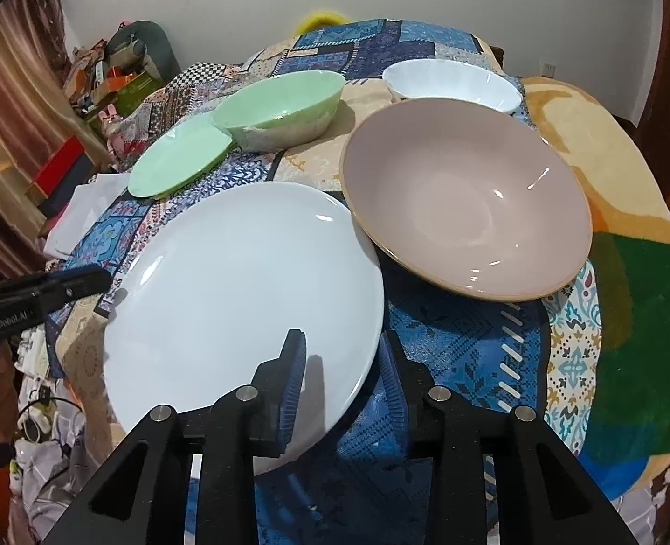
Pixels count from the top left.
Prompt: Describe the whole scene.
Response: Plates and bowls in white, pale green and dusty pink sit on a surface covered with a colourful patchwork-patterned cloth. Two black jaws reach in from the bottom of the view. Curtains and assorted clutter are on the left, with a plain light wall behind.

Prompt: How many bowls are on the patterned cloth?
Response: Three bowls

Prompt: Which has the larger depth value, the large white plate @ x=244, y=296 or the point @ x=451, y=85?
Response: The point @ x=451, y=85 is further away.

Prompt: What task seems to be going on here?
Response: Handling or sorting dishes

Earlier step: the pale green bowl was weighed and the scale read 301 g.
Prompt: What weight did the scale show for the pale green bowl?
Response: 301 g

